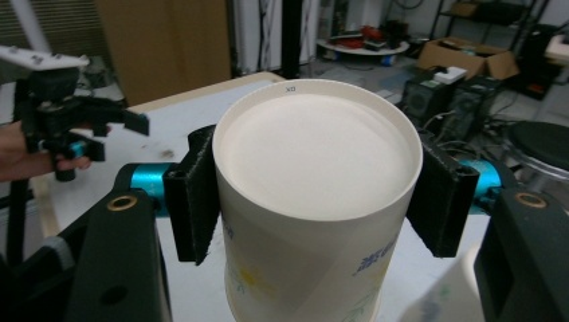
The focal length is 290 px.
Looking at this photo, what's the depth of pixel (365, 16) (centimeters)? Approximately 298.0 centimeters.
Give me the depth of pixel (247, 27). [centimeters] Approximately 200.8 centimeters.
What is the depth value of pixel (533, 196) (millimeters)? Approximately 66 millimeters.
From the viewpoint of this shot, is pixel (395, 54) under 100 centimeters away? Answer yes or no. No.
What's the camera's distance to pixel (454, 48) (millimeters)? Approximately 2490 millimeters.
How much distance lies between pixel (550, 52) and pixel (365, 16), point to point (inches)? Approximately 87.5 inches.
